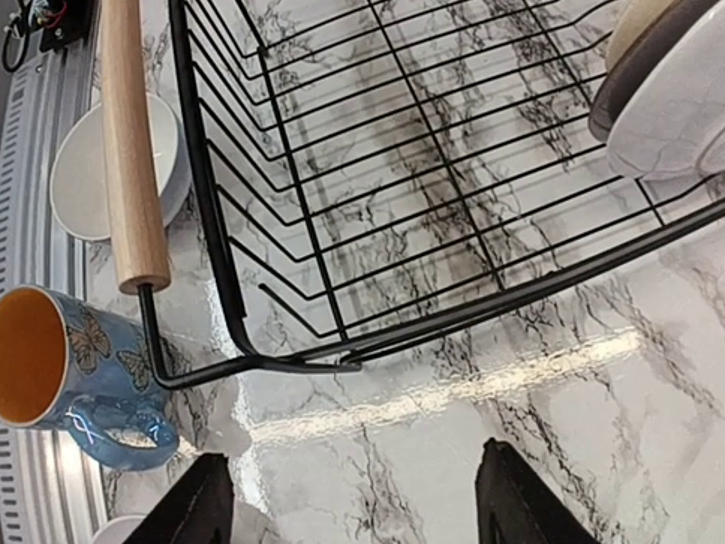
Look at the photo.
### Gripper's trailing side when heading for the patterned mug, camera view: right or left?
right

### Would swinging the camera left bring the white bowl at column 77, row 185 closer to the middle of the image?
yes

